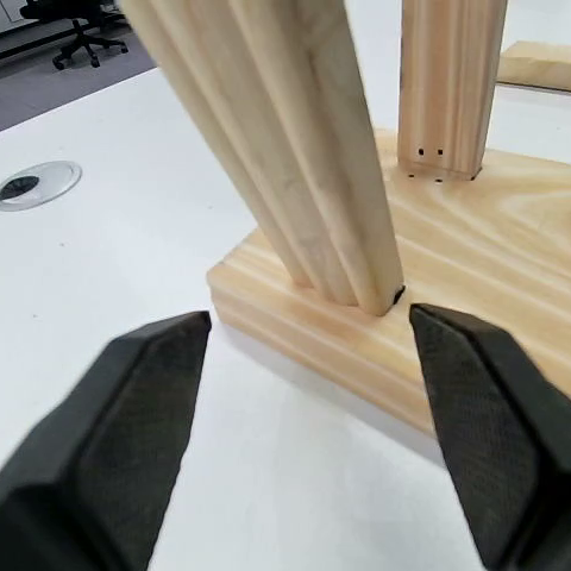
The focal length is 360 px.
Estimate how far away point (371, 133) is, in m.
0.086
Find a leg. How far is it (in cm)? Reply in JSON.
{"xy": [264, 76], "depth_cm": 7.1}
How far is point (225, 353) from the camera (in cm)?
15.2
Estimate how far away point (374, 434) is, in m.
0.125
